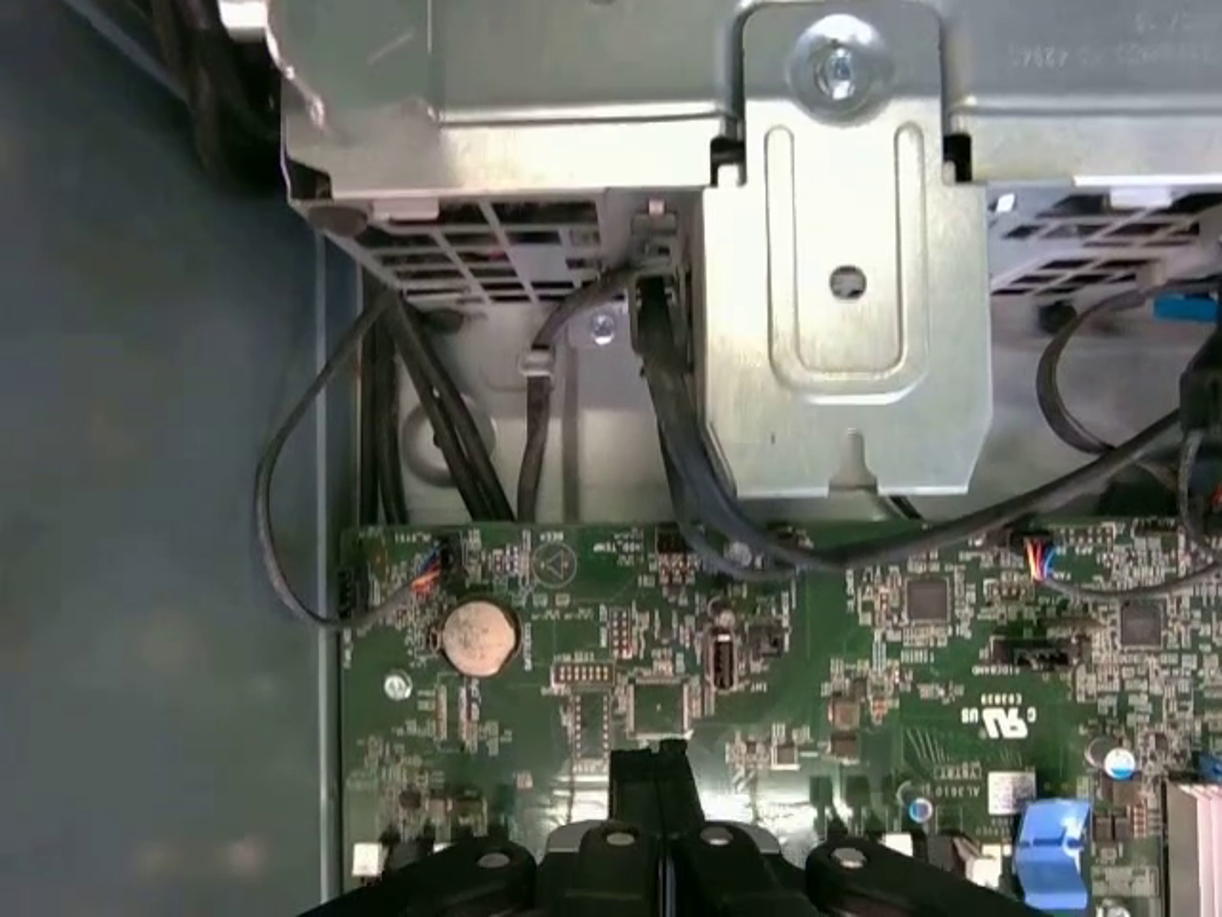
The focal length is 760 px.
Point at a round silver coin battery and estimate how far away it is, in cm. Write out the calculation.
Location: (480, 635)
Edge pixels: (452, 611), (505, 664)
Size in the image = sqrt((505 - 452)**2 + (664 - 611)**2) = 75 px
Actual size ~ 2.0 cm
Depth = focal length * actual size / size in the image = 760 * 2.0 / 75 = 20.3 cm
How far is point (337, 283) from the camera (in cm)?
21.0
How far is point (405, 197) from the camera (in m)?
0.133
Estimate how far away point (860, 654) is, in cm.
20.7
